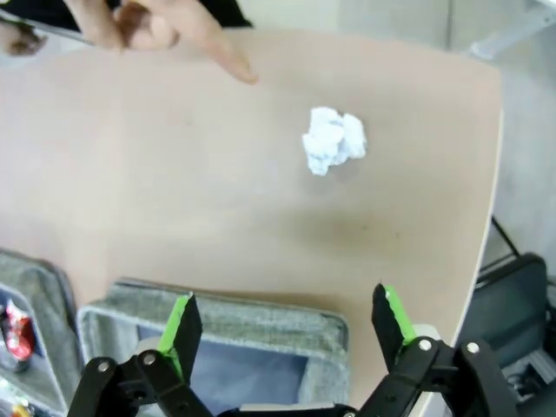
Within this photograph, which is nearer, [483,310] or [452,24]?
[483,310]

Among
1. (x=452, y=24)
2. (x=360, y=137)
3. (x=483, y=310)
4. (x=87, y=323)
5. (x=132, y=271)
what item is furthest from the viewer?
(x=452, y=24)

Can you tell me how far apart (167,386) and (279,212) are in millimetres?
228

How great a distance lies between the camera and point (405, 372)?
8.1 centimetres

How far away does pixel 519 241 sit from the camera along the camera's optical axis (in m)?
1.10

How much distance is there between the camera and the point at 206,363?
13.50 inches

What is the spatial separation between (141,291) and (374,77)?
12.75 inches

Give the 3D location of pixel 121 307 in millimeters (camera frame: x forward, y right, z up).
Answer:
(288, -157, -92)

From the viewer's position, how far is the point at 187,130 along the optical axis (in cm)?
29.8

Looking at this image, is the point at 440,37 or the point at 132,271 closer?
the point at 132,271

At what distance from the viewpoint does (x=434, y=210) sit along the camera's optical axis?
277mm

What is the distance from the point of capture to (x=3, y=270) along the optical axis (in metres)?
0.32

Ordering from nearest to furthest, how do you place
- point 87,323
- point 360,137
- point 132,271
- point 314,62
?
1. point 360,137
2. point 314,62
3. point 87,323
4. point 132,271

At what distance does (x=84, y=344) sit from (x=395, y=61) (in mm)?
433

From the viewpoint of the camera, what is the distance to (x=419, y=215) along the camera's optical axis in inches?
11.03

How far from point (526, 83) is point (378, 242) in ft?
4.25

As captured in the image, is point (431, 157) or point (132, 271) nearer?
point (431, 157)

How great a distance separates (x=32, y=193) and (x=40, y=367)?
1.067ft

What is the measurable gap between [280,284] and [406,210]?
0.14 m

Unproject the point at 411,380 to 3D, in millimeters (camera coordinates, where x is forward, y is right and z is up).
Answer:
(78, 39, -48)

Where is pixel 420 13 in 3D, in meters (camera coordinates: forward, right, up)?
(0.956, 0.559, 0.782)

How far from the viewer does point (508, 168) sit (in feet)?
3.44

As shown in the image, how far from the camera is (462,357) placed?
8.2 cm
